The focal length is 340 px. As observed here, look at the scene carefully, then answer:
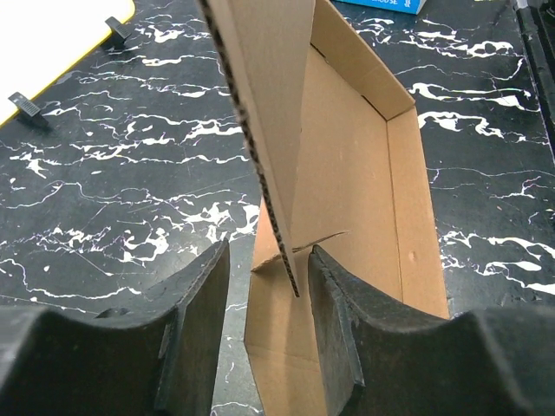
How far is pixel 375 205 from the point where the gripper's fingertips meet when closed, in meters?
0.115

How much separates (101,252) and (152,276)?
0.056 m

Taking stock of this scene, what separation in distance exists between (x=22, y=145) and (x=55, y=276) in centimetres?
18.4

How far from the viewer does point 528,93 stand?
313mm

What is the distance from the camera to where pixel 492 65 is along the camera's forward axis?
338mm

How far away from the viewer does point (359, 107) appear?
0.265 metres

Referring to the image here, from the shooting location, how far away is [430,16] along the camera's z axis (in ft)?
1.272

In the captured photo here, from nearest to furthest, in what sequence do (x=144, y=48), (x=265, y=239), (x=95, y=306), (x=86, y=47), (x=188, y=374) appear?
(x=188, y=374), (x=265, y=239), (x=95, y=306), (x=86, y=47), (x=144, y=48)

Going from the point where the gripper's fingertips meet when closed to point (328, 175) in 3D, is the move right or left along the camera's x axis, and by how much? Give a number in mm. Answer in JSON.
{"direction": "right", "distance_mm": 35}

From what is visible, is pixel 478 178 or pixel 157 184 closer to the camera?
pixel 478 178

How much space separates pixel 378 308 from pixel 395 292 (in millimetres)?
150

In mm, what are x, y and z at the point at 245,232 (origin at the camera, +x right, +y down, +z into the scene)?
(-21, 19, 282)

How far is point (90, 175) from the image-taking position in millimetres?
339

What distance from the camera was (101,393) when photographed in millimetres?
46

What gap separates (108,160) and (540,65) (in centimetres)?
43.8

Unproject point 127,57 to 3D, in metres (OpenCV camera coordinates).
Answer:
(-0.183, -0.195, 0.431)

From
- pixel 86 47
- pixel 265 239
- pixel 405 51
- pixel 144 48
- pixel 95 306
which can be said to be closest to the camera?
pixel 265 239

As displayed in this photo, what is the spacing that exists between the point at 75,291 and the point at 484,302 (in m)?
0.310

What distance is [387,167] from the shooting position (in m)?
0.267

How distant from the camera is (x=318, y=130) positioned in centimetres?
20.8

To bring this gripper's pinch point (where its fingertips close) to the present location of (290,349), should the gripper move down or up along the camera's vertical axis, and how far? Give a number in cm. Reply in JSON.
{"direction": "down", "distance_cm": 3.7}

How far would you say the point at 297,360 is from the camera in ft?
0.447

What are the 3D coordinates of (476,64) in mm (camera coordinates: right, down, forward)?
(208, -148, 341)

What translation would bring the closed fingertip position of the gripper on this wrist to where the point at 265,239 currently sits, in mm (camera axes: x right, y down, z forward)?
(-1, -6, -2)

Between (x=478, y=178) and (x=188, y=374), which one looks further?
(x=478, y=178)

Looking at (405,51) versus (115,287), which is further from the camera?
(405,51)

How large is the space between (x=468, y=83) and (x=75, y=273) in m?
0.403
